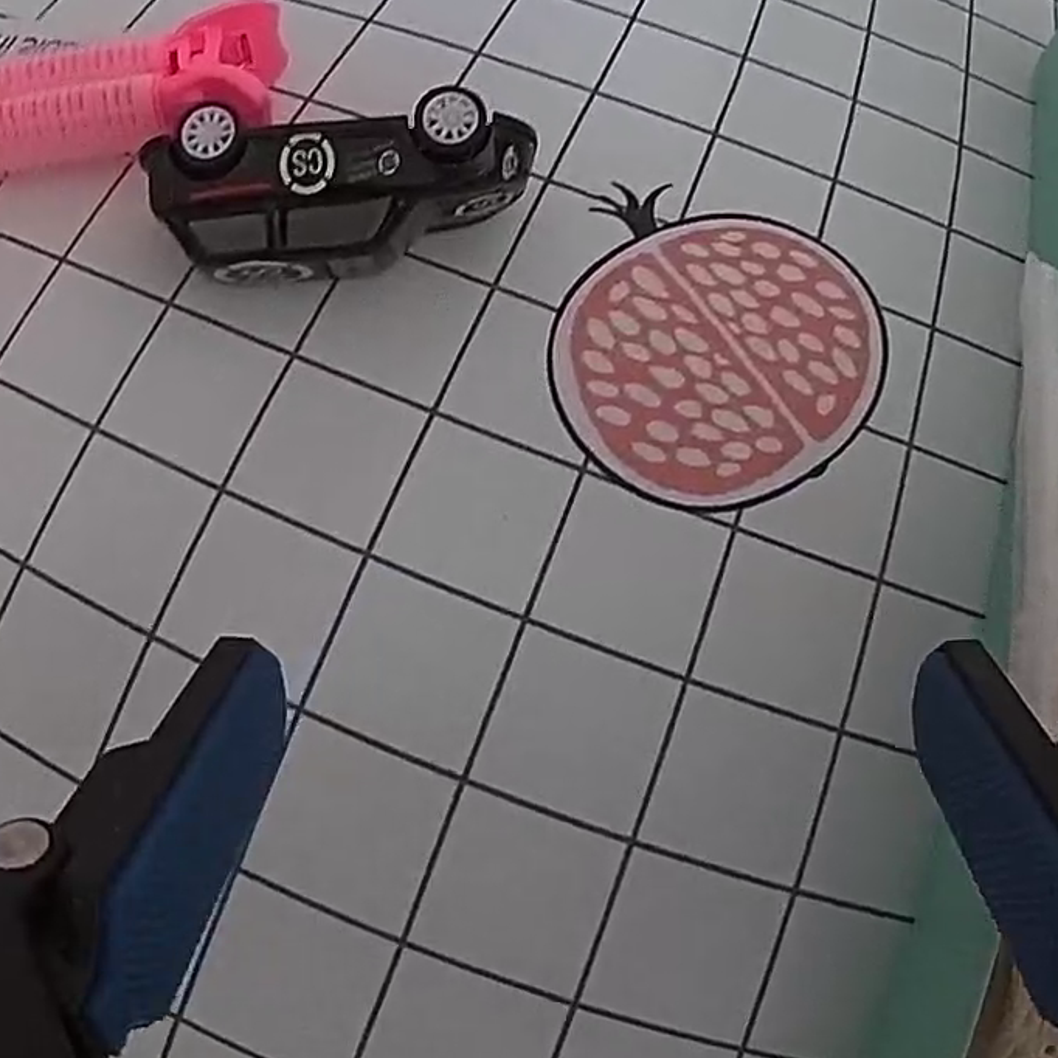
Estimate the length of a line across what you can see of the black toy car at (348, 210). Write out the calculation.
Physical size ≈ 2.8 cm
Endpoints: (333, 121), (360, 273)
Size in pixels = √((360 - 333)² + (273 - 121)²) = 154 px
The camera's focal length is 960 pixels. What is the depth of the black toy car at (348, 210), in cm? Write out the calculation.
Depth = focal length × physical size / size in pixels = 960 × 2.8 / 154 = 17.5 cm
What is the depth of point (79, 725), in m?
0.139
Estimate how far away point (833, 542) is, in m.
0.172
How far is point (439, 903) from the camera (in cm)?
13.6
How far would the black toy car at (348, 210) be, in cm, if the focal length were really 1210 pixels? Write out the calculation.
Depth = focal length × physical size / size in pixels = 1210 × 2.8 / 154 = 22.0 cm
